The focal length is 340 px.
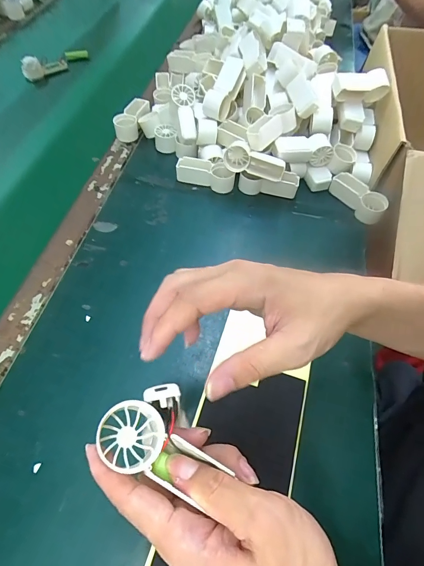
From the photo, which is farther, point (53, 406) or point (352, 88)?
point (352, 88)

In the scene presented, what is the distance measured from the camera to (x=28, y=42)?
949mm

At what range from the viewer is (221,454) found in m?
0.226

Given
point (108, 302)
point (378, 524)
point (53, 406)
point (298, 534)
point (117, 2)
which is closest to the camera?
point (298, 534)

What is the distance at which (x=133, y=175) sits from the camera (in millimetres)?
555

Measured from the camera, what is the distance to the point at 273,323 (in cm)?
22.5

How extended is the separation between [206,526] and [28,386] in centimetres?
26.1

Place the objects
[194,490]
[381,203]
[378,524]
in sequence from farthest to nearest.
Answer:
[381,203], [378,524], [194,490]

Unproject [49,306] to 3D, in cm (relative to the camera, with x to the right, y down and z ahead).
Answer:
(-19.9, 2.8, 41.4)

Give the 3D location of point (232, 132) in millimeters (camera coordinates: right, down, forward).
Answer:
(32, -238, 536)

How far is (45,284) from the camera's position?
1.402ft

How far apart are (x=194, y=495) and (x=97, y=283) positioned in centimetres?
30.1

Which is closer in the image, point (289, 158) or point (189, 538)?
point (189, 538)

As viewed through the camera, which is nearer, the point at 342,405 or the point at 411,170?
the point at 342,405

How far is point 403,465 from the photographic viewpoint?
0.383m

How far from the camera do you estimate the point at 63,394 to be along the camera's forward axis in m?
0.363

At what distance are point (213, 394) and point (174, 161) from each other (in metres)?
0.469

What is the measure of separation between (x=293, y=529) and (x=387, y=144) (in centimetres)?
51.6

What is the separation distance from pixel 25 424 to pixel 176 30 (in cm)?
113.2

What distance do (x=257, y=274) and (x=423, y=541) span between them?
1.062 ft

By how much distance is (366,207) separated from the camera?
0.512 m

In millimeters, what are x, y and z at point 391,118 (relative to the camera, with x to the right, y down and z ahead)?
(274, -251, 517)

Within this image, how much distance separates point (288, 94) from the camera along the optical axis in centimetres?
53.2
